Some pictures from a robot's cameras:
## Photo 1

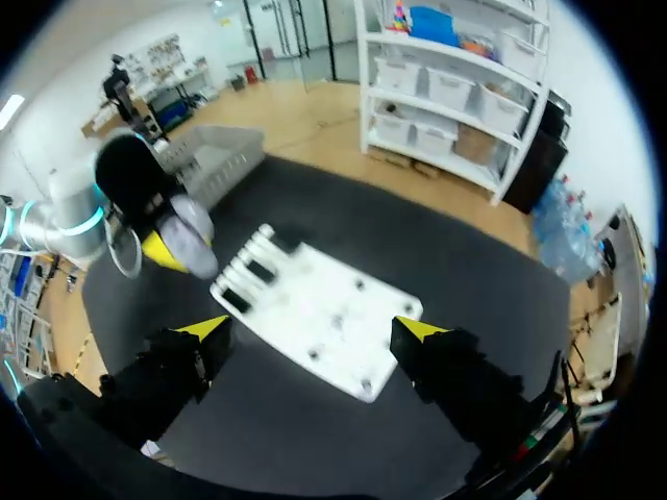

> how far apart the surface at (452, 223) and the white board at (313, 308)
11.6 inches
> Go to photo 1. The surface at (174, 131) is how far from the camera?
104.9 inches
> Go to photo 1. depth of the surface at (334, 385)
9.6 inches
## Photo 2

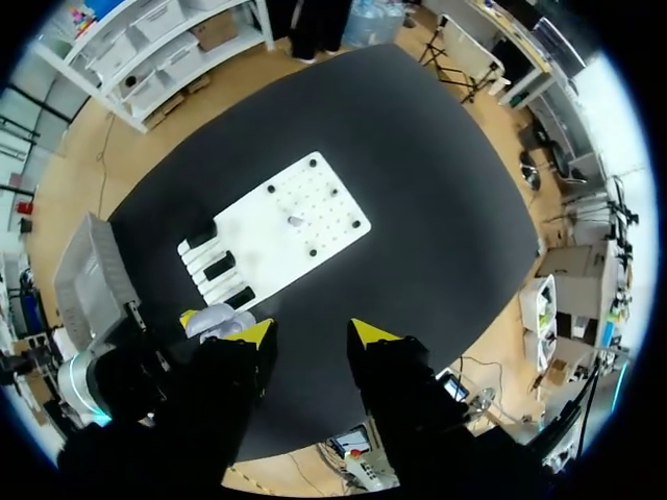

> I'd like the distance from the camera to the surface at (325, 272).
13.5 inches
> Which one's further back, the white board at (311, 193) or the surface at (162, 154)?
the surface at (162, 154)
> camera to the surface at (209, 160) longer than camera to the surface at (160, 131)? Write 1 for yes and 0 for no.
0
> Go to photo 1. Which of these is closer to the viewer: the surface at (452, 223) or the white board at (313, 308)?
the white board at (313, 308)
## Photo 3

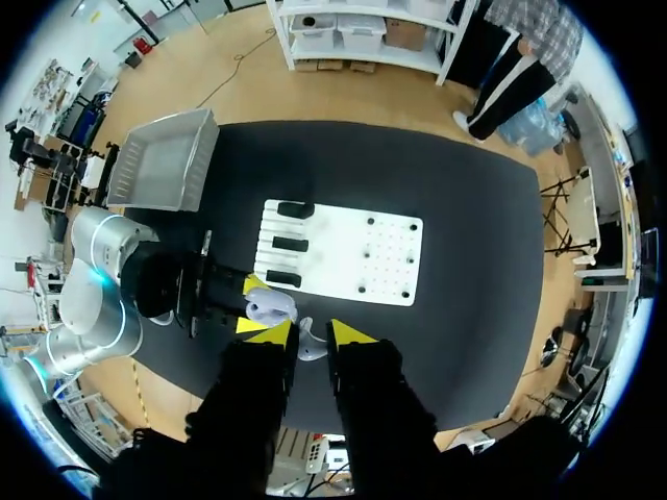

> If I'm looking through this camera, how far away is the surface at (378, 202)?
15.5 inches
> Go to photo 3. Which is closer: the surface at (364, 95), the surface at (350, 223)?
the surface at (350, 223)
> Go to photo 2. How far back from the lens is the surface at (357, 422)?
13.0 inches
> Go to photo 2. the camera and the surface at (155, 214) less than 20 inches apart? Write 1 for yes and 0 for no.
1
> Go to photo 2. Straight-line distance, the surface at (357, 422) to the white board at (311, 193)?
17.8 inches
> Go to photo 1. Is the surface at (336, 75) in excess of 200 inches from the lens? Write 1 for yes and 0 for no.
0
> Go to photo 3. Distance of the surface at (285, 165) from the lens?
16.5 inches
